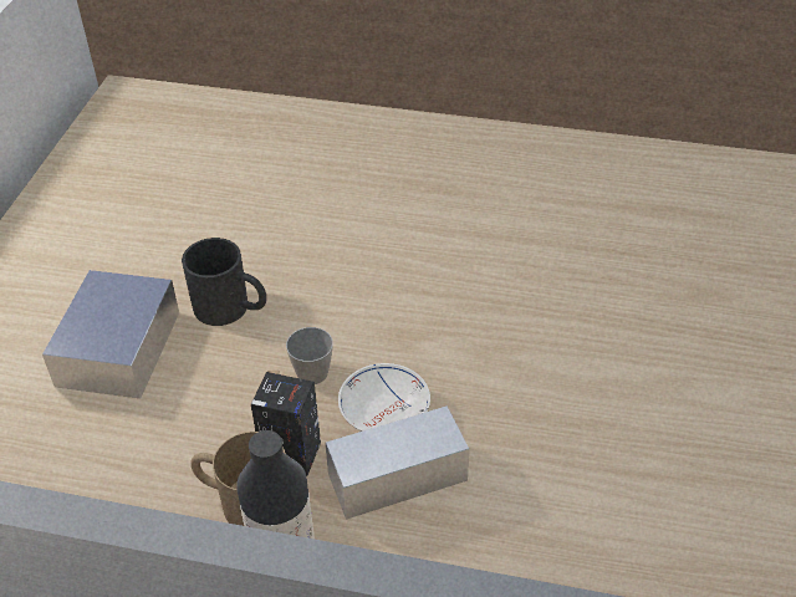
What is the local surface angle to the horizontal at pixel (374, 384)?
36°

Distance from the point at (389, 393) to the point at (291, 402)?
6.9 inches

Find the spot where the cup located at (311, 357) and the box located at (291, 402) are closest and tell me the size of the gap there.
2.8 inches

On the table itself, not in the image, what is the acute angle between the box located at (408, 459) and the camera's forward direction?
70°

